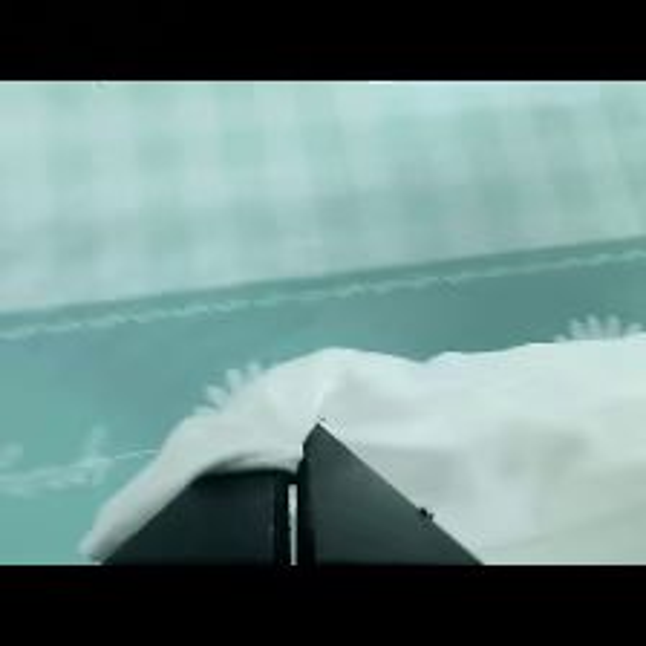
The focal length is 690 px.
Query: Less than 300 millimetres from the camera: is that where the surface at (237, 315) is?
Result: No
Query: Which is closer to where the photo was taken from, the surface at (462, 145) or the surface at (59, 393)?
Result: The surface at (59, 393)
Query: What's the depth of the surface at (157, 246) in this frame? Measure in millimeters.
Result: 586 millimetres
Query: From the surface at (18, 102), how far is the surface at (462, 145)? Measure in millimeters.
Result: 405 millimetres
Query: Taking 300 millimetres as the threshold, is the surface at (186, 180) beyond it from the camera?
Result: Yes
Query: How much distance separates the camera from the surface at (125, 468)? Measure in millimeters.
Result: 534 millimetres
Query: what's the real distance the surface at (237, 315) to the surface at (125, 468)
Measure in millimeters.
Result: 151 millimetres
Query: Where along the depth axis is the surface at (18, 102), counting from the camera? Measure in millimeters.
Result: 608 millimetres
